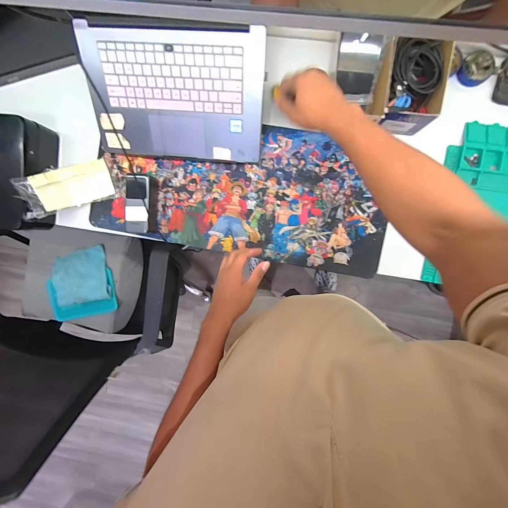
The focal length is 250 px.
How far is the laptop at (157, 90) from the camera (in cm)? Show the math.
Opposite edges: (80, 59), (265, 59)
Real size ≈ 38.2 cm
Apparent size = 265 - 80 = 185 px
Distance from the camera = focal length * real size / apparent size = 250 * 38.2 / 185 = 51.6 cm
